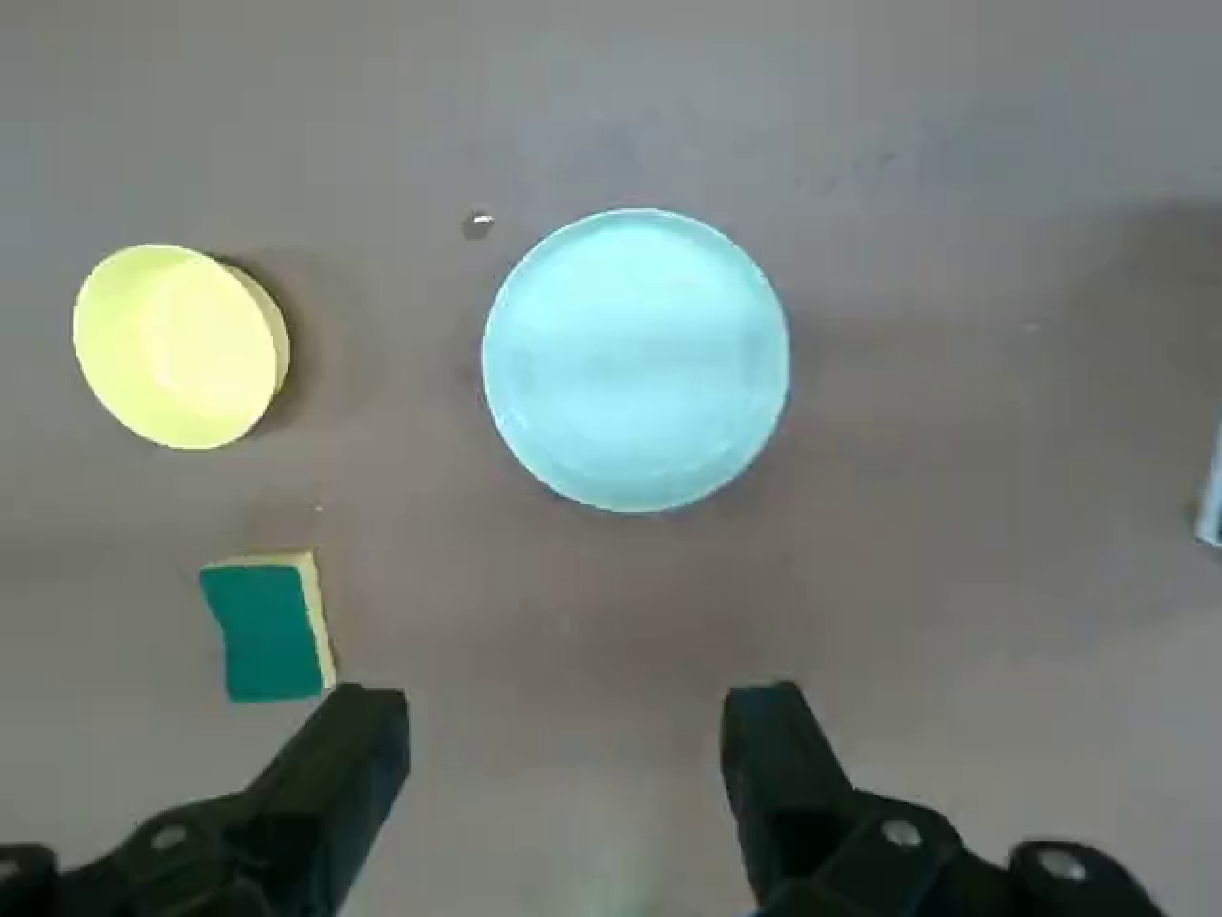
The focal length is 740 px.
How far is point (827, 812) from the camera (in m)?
0.097
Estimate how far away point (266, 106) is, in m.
0.423
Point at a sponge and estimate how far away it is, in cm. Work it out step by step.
Location: (268, 625)
Edges: (254, 555), (281, 700)
Apparent size = sqrt((281 - 254)^2 + (700 - 555)^2) = 147 px
Physical size ≈ 10.6 cm
Depth = focal length * physical size / apparent size = 740 * 10.6 / 147 = 53.4 cm
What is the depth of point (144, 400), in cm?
45.7
